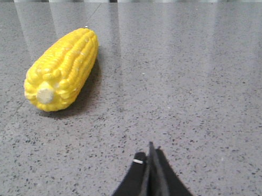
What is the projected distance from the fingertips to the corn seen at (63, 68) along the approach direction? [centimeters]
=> approx. 13.0 cm
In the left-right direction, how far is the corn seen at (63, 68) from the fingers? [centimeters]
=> left 7.8 cm
